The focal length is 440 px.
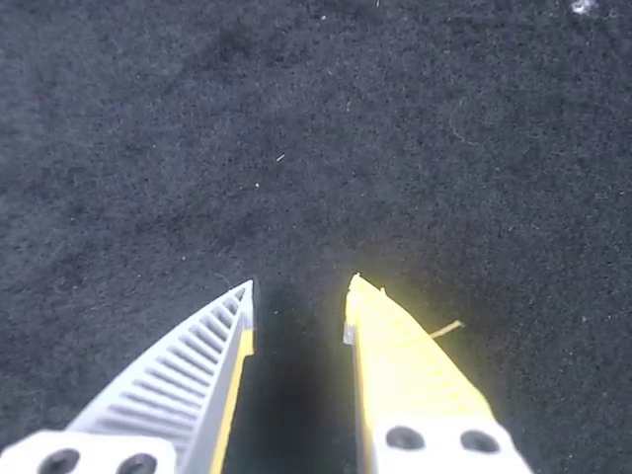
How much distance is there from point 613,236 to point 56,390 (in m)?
0.208

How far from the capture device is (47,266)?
139mm

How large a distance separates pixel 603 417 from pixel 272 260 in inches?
5.87

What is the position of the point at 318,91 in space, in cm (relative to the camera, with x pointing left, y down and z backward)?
(-0.1, -5.0, -15.2)

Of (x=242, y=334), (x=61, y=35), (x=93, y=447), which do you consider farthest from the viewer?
(x=61, y=35)

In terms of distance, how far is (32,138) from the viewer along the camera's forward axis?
0.448ft

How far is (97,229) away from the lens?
14.1cm

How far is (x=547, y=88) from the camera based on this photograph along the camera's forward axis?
0.169 metres

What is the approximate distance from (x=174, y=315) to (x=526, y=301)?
0.423ft

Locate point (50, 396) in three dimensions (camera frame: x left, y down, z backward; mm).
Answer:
(83, 50, -140)

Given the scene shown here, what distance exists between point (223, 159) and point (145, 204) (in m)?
0.029

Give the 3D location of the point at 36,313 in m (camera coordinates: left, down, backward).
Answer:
(0.087, 0.024, -0.139)

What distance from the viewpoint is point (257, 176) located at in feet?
0.491

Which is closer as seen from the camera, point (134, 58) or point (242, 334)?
point (242, 334)

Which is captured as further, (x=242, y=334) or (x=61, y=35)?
(x=61, y=35)

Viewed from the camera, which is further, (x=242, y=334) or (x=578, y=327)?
(x=578, y=327)

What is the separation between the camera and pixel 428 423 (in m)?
0.079

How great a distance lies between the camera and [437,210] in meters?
0.162

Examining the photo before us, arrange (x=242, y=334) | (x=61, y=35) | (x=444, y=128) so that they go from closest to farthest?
1. (x=242, y=334)
2. (x=61, y=35)
3. (x=444, y=128)

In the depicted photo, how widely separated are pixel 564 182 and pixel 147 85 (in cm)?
15.4

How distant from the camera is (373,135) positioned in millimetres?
157

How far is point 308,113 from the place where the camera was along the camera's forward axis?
152 millimetres

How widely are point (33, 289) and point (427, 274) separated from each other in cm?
13.0
